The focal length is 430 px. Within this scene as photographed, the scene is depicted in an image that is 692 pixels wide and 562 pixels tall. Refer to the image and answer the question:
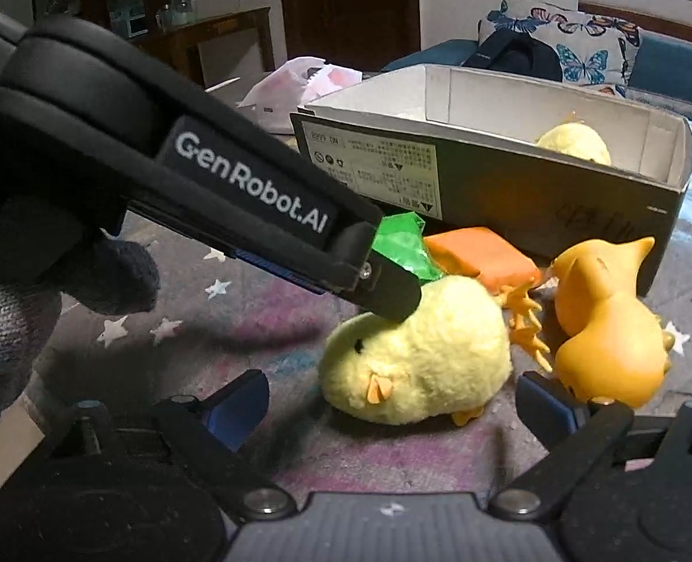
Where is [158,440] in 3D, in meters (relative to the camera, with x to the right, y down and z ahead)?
(-0.041, 0.034, 0.081)

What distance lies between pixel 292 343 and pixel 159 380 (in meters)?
0.074

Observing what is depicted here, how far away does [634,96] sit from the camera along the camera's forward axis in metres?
1.356

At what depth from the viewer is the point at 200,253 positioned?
28.9cm

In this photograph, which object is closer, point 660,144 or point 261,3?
point 660,144

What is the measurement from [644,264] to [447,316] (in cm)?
13.2

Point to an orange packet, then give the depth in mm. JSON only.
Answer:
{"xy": [481, 253], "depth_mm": 220}

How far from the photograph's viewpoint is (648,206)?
0.173 m

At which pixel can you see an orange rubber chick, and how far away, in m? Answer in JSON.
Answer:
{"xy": [605, 322], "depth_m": 0.141}

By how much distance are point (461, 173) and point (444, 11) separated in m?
1.996

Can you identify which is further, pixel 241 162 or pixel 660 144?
pixel 660 144

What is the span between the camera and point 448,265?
0.226m

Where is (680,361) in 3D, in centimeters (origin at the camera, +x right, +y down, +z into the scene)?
(16.6, 4.2, 16.4)

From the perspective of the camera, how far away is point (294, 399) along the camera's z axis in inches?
7.38

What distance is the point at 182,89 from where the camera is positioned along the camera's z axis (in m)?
0.071

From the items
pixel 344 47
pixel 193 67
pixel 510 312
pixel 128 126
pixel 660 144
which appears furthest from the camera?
pixel 193 67

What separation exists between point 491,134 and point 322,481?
0.363 meters

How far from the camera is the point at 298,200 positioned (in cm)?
9.5

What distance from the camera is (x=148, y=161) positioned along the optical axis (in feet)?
0.234

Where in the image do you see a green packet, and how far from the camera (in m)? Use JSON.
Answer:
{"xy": [400, 247], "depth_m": 0.231}

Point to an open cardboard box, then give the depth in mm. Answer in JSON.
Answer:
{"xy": [507, 195], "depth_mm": 225}
